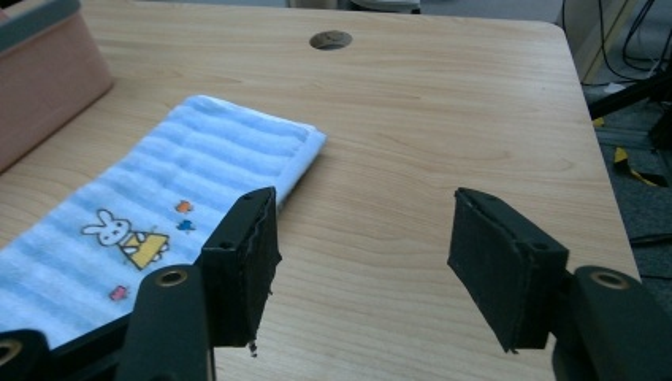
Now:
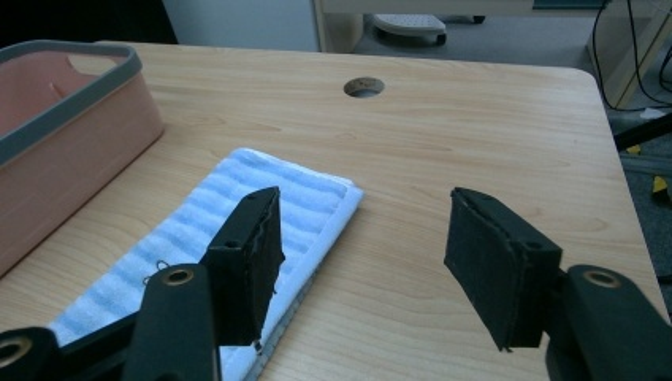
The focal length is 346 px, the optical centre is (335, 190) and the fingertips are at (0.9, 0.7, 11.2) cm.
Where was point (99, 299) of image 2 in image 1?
[28, 250]
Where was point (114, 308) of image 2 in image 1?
[46, 259]
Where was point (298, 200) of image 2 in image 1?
[257, 146]
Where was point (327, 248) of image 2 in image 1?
[286, 192]
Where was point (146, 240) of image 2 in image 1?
[86, 188]
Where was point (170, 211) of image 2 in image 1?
[115, 161]
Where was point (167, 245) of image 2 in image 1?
[109, 192]
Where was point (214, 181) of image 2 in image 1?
[166, 129]
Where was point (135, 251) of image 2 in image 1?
[72, 200]
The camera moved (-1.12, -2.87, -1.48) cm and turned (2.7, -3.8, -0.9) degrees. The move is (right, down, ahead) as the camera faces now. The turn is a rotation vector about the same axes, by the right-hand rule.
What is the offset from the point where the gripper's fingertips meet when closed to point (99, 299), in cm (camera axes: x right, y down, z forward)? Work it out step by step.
Same point in image 1: (28, 250)
Lens distortion: small
With the camera's turn undone = (28, 250) rotated by (-2.7, 3.8, 0.9) degrees = (63, 259)
Parallax in y = 259 - 299 = -40 px
Pixels from centre = 259 - 190 = 69 px
Depth = (focal length * move down - pixels from centre * move ahead) / parallax = (346 * (-2.87) - 69 * (-1.48)) / (-40) = (-993.02 - (-102.12)) / (-40) = -890.9 / (-40) = 22.3 cm
Right of the camera: about -15.4 cm
Down from the camera: about 7.1 cm
Offset = (right, down, depth) - fingertips = (-15.4, 7.1, 22.3) - (0.9, 0.7, 11.2) = (-16.3, 6.4, 11.1) cm
Between the fingers? no
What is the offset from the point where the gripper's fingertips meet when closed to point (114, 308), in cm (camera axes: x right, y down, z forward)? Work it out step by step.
Same point in image 1: (46, 259)
Lens distortion: small
With the camera's turn undone = (46, 259) rotated by (-2.7, 3.8, 0.9) degrees = (79, 268)
Parallax in y = 268 - 308 = -40 px
Pixels from centre = 268 - 190 = 78 px
Depth = (focal length * move down - pixels from centre * move ahead) / parallax = (346 * (-2.87) - 78 * (-1.48)) / (-40) = (-993.02 - (-115.44)) / (-40) = -877.58 / (-40) = 21.9 cm
Right of the camera: about -14.1 cm
Down from the camera: about 7.6 cm
Offset = (right, down, depth) - fingertips = (-14.1, 7.6, 21.9) - (0.9, 0.7, 11.2) = (-15.0, 6.9, 10.7) cm
Between the fingers? no
